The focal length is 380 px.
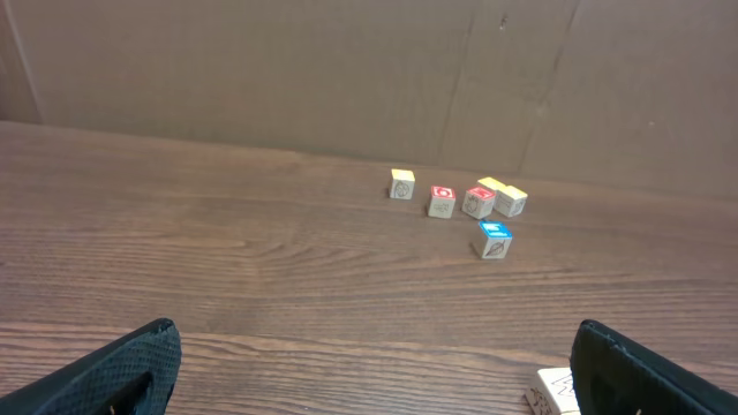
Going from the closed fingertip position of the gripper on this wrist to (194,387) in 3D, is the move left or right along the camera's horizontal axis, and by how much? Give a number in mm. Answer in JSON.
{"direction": "left", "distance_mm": 117}

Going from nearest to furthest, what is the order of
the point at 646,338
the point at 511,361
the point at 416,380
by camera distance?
1. the point at 416,380
2. the point at 511,361
3. the point at 646,338

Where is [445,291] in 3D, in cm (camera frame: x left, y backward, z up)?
(-7.3, -36.4, -8.1)

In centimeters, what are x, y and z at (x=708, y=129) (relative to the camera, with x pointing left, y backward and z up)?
(-56.8, -62.2, 13.1)

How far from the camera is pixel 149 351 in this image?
77 millimetres

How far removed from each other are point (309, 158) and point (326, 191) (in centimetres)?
10.9

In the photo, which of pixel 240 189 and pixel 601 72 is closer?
pixel 240 189

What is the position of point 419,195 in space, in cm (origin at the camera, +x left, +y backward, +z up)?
(-6.9, -53.2, 1.8)

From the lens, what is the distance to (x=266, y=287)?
0.338 m

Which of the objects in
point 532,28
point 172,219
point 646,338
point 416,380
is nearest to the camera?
point 416,380

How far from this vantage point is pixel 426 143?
61.7 centimetres

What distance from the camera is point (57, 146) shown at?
51.6 cm

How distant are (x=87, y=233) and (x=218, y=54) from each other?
311 millimetres

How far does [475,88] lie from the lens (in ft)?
1.882

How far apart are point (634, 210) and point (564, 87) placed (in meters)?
0.225

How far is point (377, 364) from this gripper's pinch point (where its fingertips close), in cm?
20.7

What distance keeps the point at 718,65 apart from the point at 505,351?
0.598 meters

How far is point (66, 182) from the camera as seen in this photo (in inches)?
17.39

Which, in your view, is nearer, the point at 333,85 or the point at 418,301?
the point at 418,301

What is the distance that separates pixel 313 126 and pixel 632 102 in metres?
0.511

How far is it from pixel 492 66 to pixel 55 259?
1.894 feet

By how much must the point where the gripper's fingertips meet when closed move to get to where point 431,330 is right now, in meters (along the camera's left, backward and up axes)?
(-0.054, -0.225, -0.071)

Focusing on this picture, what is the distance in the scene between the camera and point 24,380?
237mm

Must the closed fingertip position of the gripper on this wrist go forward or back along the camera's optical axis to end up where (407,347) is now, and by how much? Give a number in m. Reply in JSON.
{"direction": "forward", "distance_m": 0.206}

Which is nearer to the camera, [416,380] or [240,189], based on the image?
[416,380]

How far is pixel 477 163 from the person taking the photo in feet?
2.090

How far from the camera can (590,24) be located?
53.2 cm
